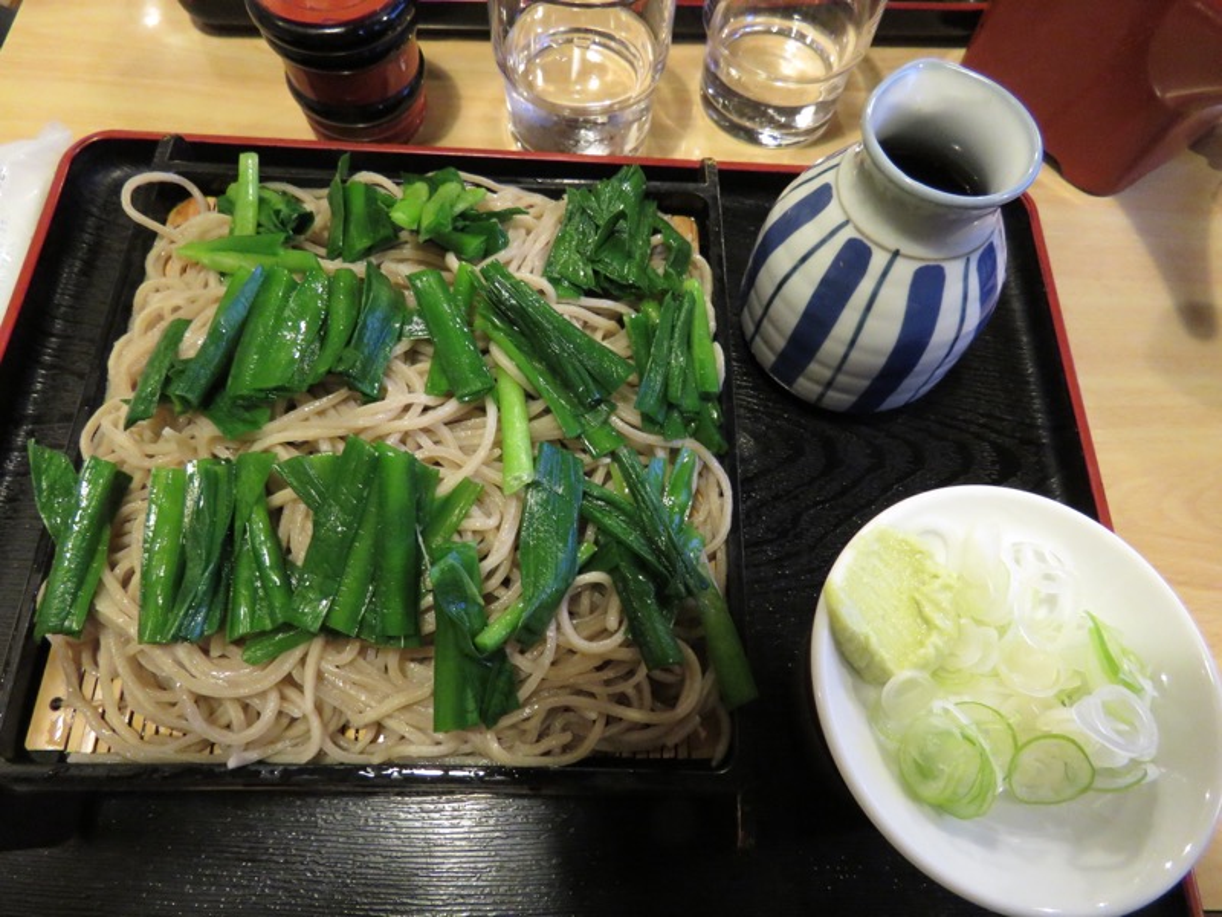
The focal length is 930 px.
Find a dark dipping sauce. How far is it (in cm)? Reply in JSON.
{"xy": [935, 167], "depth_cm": 25.6}
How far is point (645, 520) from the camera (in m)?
0.25
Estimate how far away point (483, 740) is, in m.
0.24
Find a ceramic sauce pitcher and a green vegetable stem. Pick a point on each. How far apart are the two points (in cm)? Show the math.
Ceramic sauce pitcher: at (892, 243), depth ≈ 25.1 cm
Green vegetable stem: at (74, 534), depth ≈ 24.7 cm
Offset across the image ≈ 23.2 cm
Depth offset = 25.1 − 24.7 = 0.4 cm
Straight-line distance = √(offset across the image² + depth offset²) = √(23.2² + 0.4²) = 23.2 cm
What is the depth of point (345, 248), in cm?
29.3
